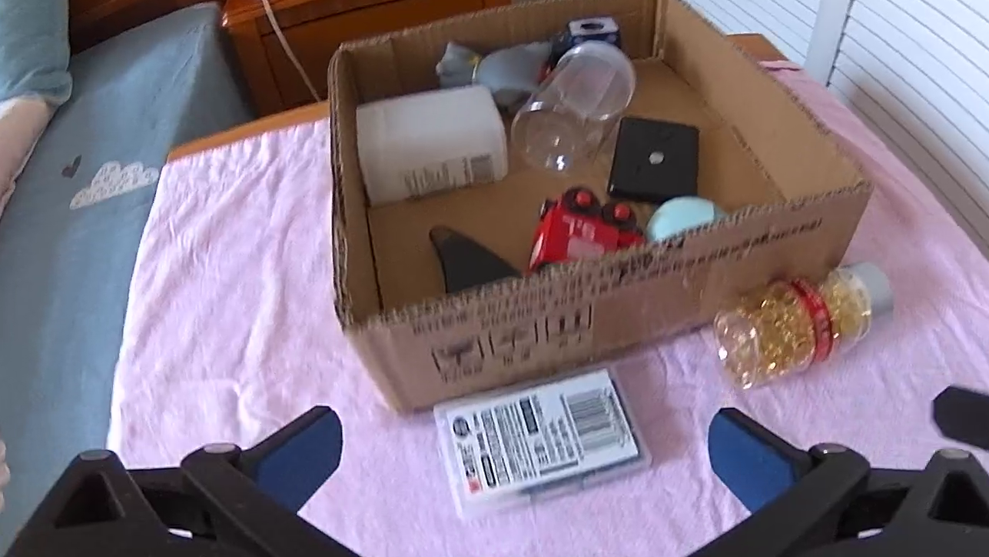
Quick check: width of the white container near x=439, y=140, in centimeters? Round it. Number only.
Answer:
8
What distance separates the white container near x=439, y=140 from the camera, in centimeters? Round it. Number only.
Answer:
31
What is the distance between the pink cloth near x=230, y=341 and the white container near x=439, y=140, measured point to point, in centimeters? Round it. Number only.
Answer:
17
